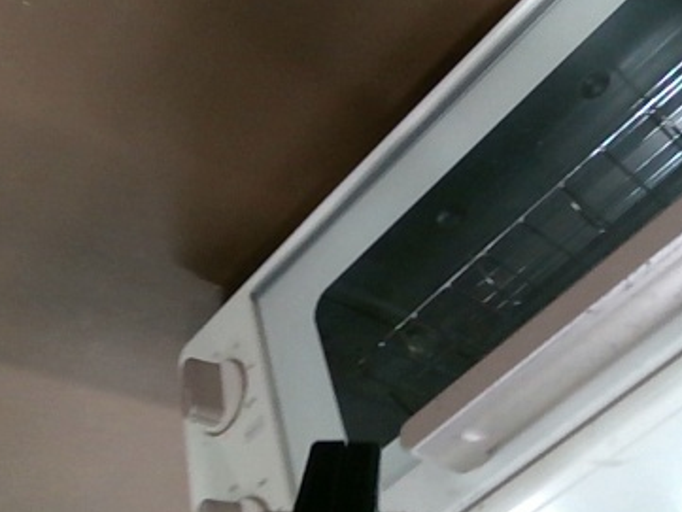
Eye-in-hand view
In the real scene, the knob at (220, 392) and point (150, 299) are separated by 8.7 centimetres, point to point.
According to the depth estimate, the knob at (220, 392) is 35.7 centimetres from the camera.
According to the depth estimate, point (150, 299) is 41.7 centimetres from the camera.
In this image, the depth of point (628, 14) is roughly 26.6 centimetres.
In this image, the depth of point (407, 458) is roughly 26.2 centimetres.
